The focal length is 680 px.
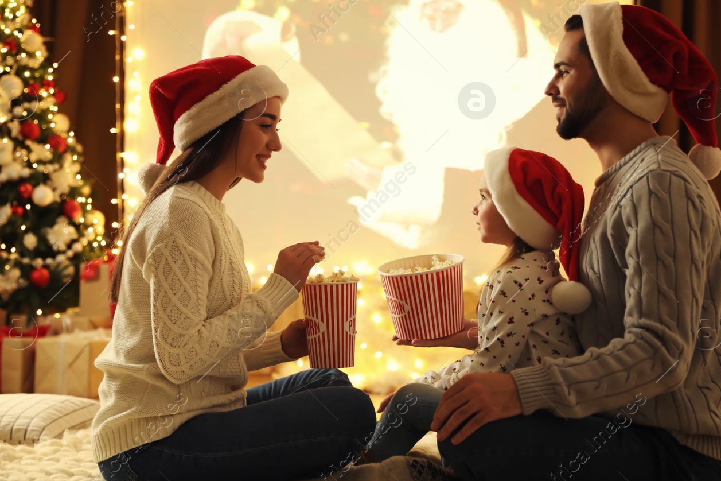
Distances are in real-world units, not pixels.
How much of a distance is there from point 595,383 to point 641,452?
7.8 inches

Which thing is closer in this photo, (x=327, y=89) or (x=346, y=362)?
(x=346, y=362)

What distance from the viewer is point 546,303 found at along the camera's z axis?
1.42m

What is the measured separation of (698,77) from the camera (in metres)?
1.41

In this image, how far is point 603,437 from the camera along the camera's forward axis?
1259 millimetres

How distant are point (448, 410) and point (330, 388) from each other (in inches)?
12.9

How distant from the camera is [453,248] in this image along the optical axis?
3.63m

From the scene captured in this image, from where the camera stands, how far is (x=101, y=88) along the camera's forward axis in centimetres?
461

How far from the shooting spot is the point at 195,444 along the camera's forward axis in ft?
4.57

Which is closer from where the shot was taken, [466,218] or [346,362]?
[346,362]

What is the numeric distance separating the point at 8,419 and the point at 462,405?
4.85 ft

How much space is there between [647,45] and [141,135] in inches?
112

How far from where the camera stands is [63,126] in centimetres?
399

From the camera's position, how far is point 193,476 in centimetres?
141

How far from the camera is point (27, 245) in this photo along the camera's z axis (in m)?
3.72

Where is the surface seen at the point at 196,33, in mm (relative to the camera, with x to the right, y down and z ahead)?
(-878, -1110, 3612)

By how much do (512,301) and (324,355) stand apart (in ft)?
1.52

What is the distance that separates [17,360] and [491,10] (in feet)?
9.75

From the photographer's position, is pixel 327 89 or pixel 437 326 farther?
pixel 327 89

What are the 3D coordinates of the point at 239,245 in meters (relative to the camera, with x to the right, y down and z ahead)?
(-0.30, 0.01, 1.69)

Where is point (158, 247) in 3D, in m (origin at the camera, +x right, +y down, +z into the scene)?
(-0.41, 0.01, 1.38)
